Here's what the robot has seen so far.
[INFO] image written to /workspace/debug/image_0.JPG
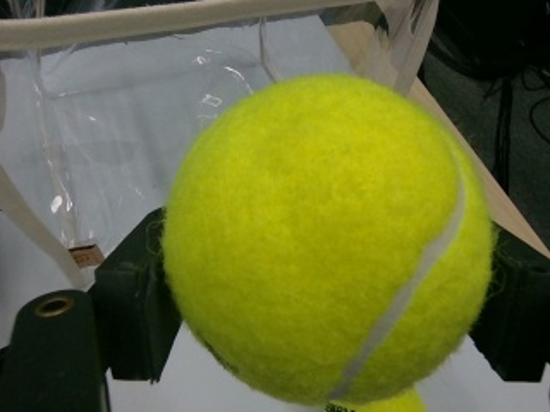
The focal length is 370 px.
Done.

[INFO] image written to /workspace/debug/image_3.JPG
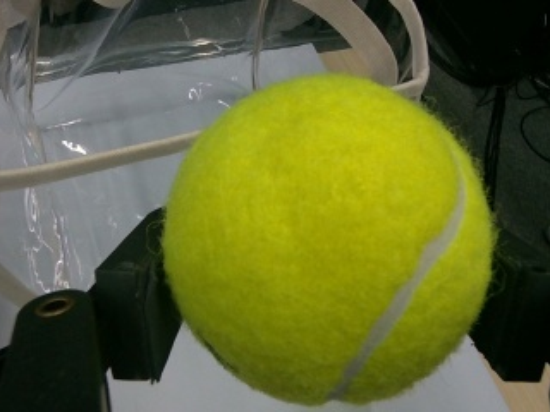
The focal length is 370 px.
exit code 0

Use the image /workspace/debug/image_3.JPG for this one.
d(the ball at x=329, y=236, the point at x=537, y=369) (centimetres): 5.6
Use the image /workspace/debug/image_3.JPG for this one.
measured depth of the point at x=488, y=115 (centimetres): 140.9
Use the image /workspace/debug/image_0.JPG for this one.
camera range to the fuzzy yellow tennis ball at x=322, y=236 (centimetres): 5.2
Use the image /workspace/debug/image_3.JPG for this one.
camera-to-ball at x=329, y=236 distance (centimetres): 5.2
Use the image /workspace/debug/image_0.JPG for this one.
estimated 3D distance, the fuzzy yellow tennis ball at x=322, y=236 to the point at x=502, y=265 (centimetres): 4.5
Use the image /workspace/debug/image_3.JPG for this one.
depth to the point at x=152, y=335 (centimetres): 7.2
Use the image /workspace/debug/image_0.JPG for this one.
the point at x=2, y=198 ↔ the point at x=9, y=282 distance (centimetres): 14.2
